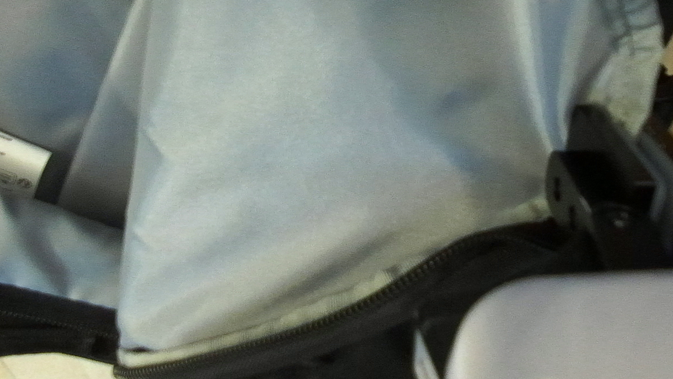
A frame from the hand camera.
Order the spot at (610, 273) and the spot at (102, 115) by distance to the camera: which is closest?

In this photo, of the spot at (610, 273) and the spot at (102, 115), the one closer to the camera is the spot at (610, 273).

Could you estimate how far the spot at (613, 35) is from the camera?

The spot at (613, 35) is at a depth of 12.8 cm.

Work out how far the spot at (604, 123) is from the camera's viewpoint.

The camera's distance to the spot at (604, 123) comes out to 13.0 cm.

